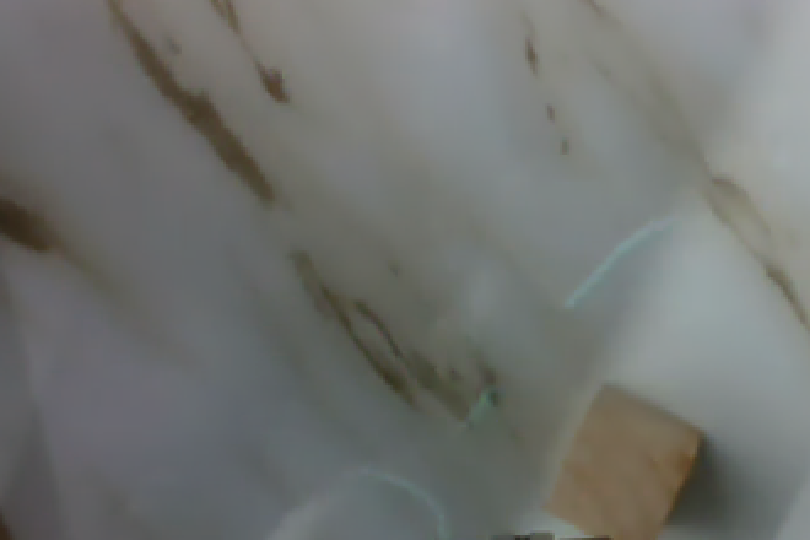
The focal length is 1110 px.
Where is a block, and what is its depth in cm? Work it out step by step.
Location: (624, 472)
Edge pixels: (573, 446), (676, 497)
Apparent size = sqrt((676 - 573)^2 + (497 - 446)^2) = 115 px
Physical size ≈ 2.9 cm
Distance from the camera = focal length * physical size / apparent size = 1110 * 2.9 / 115 = 28.0 cm
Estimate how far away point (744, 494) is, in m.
0.306
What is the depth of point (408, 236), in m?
0.317
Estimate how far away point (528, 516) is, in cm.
31.9
